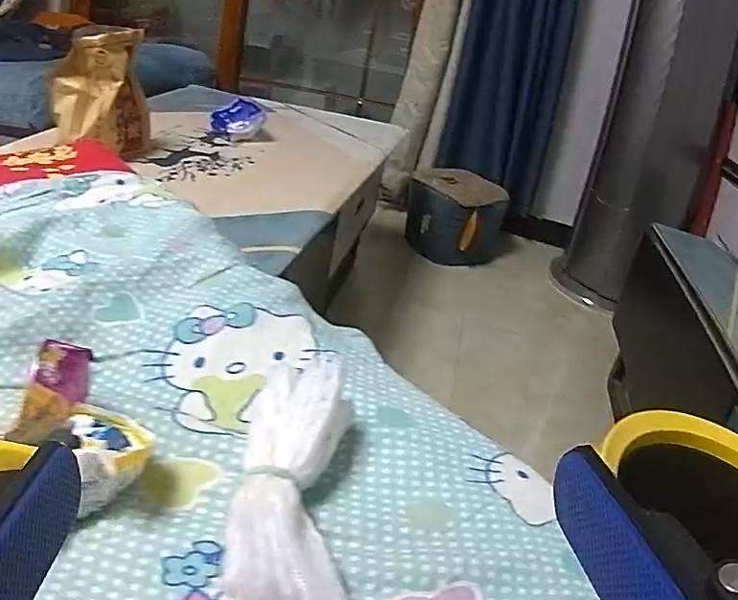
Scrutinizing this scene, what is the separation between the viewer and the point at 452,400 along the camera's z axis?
1.294 m

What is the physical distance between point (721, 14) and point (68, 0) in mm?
2665

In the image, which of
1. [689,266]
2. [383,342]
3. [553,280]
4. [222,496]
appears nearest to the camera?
[222,496]

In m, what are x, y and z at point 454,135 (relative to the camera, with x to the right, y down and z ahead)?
(0.308, -0.579, 2.023)

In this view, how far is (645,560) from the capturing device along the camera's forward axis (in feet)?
0.250

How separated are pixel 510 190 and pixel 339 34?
96.7cm

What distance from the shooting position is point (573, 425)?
1.280 meters

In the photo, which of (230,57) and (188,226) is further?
(230,57)

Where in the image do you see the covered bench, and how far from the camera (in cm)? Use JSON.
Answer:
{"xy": [419, 522], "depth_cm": 24.9}

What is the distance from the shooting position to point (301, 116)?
153.0 centimetres

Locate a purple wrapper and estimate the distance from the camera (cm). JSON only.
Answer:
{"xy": [55, 374], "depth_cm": 23.1}

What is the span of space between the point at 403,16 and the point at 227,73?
0.785m

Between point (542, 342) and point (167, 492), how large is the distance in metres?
1.467

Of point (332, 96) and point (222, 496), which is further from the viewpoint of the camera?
point (332, 96)

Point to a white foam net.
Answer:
(290, 484)

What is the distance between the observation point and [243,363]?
1.051 feet

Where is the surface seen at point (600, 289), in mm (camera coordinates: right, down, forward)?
(763, -30, 1833)

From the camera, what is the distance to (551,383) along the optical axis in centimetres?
141.5

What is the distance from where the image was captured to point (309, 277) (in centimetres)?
100.6

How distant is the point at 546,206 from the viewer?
217.9cm
